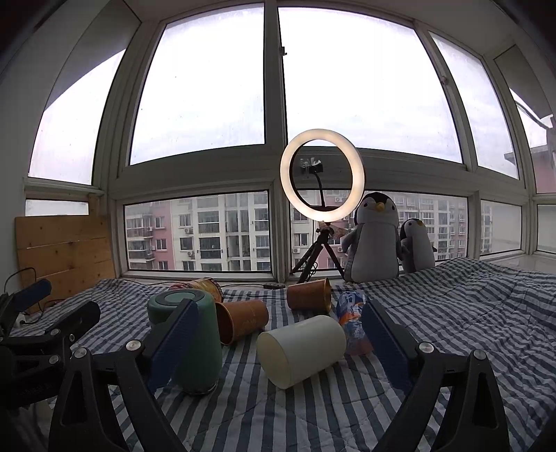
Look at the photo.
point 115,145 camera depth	65.1 centimetres.
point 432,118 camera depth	66.9 centimetres.
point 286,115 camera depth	67.9 centimetres.
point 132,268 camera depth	77.8 centimetres.
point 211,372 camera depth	19.2 centimetres.
